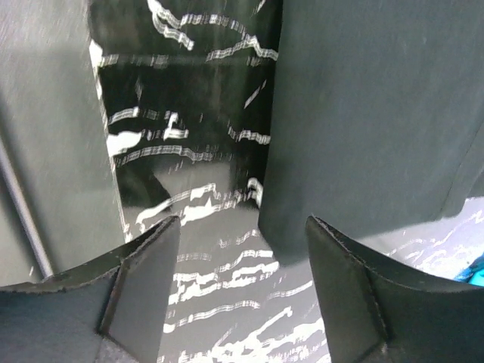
[request] Do you know how far the fingertips are from the black soft fabric t-shirt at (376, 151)?
[reply] 9.0 cm
